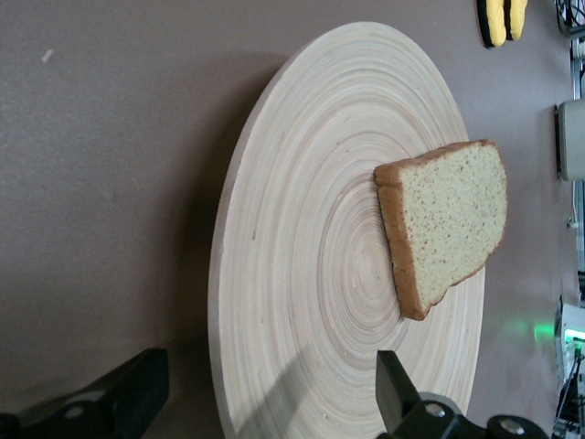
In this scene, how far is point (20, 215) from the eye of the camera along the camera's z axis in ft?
0.362

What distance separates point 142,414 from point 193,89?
0.435 ft

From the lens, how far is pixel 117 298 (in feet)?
0.430

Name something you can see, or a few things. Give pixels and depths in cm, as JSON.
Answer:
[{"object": "plate", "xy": [311, 229], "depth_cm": 18.6}, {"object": "bread", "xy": [448, 219], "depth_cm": 26.6}]

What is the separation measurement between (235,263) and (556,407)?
124.2cm

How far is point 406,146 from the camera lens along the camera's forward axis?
0.854ft

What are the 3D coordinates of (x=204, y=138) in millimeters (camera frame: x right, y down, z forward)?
(-41, -39, 161)

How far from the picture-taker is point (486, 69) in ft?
1.695

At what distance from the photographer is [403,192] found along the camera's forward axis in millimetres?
235

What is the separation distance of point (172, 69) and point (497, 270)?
21.64 inches

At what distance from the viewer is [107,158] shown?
0.129m

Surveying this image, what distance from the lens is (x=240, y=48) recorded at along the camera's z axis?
0.178 metres

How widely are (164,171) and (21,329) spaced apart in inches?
2.88

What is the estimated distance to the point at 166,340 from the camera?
0.477 feet

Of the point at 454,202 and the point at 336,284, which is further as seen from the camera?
the point at 454,202

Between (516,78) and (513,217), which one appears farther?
(516,78)

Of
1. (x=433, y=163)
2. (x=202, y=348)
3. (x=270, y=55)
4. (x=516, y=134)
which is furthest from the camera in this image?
(x=516, y=134)

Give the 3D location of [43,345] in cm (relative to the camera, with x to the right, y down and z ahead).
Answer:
(-8.2, 4.0, 11.4)
